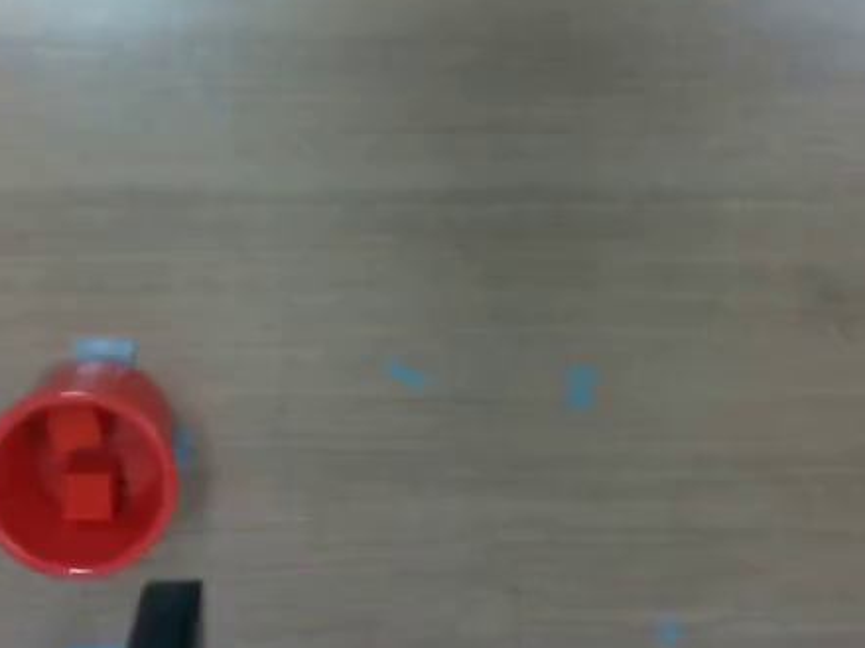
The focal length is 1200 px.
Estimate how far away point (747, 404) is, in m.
0.645
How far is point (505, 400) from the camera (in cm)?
64.3
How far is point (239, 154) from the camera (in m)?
0.616
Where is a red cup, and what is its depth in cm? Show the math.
Position in the image: (75, 473)
Edges: (76, 363), (76, 576)
Apparent size = 576 - 363 = 213 px
True size ≈ 10.4 cm
Distance from the camera = focal length × true size / apparent size = 1200 × 10.4 / 213 = 58.6 cm
